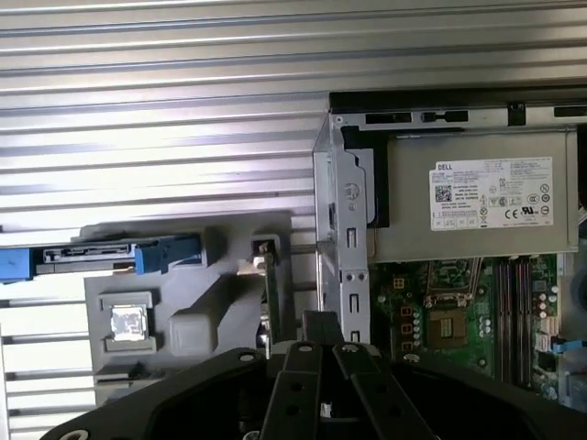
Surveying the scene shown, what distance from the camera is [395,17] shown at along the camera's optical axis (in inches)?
14.46

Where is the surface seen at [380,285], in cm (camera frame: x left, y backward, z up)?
(-8.7, -36.7, -6.2)

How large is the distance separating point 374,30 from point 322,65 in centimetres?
6.4

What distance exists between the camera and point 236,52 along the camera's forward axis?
0.368 meters

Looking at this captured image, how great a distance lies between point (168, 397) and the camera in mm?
88

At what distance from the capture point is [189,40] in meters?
0.368

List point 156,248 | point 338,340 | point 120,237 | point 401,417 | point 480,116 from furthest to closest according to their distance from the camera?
1. point 120,237
2. point 156,248
3. point 480,116
4. point 338,340
5. point 401,417

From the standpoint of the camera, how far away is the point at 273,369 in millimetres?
110

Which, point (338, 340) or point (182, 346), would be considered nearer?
point (338, 340)

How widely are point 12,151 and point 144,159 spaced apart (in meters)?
0.138

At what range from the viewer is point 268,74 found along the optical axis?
0.369 meters

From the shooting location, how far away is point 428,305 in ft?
1.211

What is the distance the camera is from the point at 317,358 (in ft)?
0.355

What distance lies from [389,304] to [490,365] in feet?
0.414

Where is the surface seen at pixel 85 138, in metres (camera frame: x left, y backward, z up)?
(0.216, -0.372, 0.089)

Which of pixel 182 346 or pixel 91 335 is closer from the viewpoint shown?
pixel 182 346

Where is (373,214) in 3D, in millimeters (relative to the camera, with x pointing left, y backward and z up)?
(-46, -210, 5)

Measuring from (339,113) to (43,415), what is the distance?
1.439 feet

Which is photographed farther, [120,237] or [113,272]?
[120,237]

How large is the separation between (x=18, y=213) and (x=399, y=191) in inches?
15.17

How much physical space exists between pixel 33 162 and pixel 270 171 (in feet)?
0.810

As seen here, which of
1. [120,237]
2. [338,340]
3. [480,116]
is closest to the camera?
[338,340]

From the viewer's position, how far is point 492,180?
223mm
